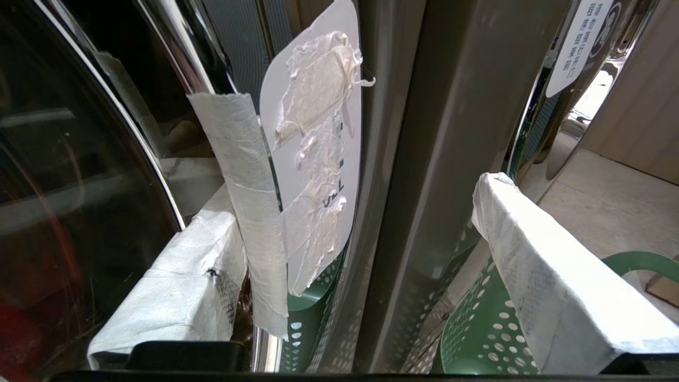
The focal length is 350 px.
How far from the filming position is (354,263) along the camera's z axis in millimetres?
356

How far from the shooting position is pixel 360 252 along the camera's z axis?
353mm
